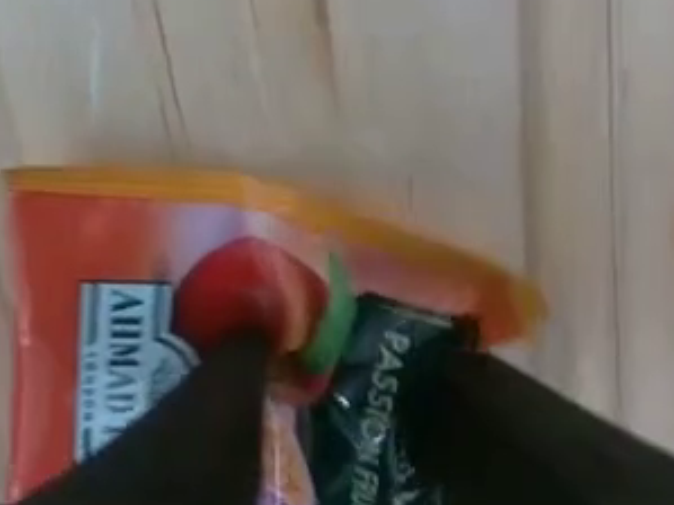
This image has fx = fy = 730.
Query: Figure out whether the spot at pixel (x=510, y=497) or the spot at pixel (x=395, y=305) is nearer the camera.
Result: spot at pixel (x=510, y=497)
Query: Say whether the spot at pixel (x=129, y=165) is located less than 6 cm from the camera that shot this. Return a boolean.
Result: false
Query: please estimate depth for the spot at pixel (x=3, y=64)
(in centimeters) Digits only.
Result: 8.9
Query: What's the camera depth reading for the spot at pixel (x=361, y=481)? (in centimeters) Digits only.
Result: 10.2
